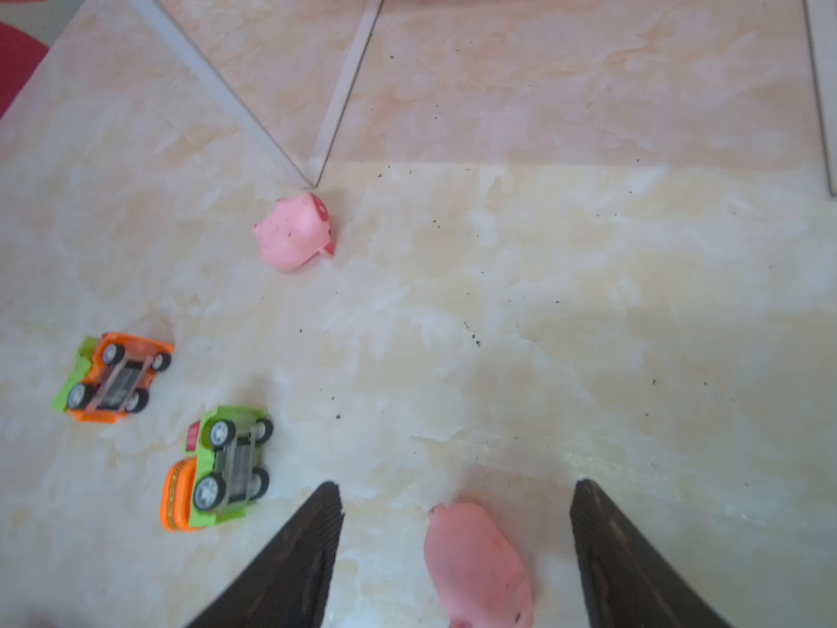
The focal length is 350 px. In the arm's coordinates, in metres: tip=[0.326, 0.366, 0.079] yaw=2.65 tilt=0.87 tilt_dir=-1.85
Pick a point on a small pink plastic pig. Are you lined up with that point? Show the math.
Small pink plastic pig: pixel (473, 563)
Where the gripper would land if lowered straight down: (486, 478)
Gap right in the image ≈ -0.002 m
Gap up in the image ≈ -0.024 m
Image right, in the arm's axes = (cos(yaw), sin(yaw)) = (cos(2.65), sin(2.65)) = (-0.882, 0.472)
Image up, in the arm's axes = (-sin(yaw), cos(yaw)) = (-0.472, -0.882)
Move = gap right * image right + gap up * image up = -0.002 * (-0.882, 0.472) + (-0.024) * (-0.472, -0.882) = (0.013, 0.020) m
Target = tip + move = (0.326, 0.366) + (0.013, 0.020) = (0.339, 0.386) m
Distance to move = sqrt(0.013^2 + 0.020^2) = 0.024 m
Lined up (within 0.02 m)? 0.024 >= 0.02, so no
